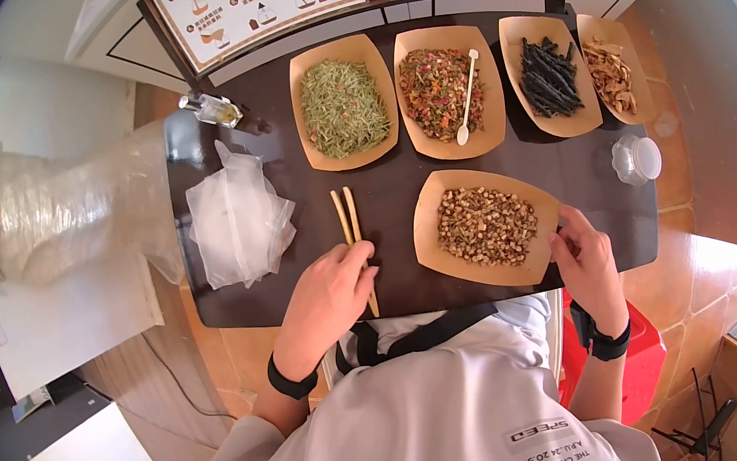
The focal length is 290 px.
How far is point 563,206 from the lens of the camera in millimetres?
273

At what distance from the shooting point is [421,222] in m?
0.330

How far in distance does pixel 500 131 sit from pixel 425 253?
0.167m

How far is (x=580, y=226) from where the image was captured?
0.816 ft

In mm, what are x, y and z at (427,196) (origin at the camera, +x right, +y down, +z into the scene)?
(67, -39, 325)

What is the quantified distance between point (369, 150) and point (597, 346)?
13.82 inches

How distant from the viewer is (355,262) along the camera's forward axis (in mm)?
297

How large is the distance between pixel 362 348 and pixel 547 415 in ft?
0.891

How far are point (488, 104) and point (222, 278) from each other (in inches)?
16.46

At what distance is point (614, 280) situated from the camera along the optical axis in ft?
0.710

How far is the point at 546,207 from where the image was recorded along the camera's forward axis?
0.296 m

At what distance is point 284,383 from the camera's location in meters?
0.274

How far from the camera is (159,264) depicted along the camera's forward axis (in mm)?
1197

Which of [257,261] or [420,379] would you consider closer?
[420,379]

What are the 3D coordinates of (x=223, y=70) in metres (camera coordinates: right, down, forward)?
(-0.257, -0.286, 0.411)

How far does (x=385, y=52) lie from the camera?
11.94 inches

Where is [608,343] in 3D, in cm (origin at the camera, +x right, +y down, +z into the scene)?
(25.5, 11.6, 21.1)

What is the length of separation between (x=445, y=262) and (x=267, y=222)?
0.224 meters

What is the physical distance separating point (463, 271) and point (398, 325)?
0.394 ft
